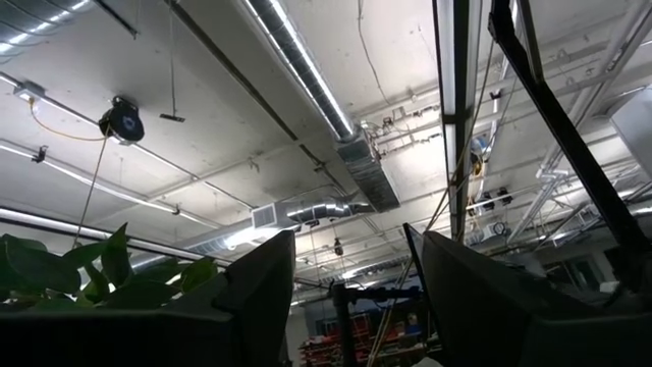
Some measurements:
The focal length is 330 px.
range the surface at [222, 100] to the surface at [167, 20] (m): 0.7
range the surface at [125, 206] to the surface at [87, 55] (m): 1.9
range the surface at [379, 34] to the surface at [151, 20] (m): 1.4
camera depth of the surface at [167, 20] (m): 1.9
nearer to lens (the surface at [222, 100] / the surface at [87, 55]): surface at [87, 55]
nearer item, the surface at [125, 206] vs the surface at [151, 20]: surface at [151, 20]
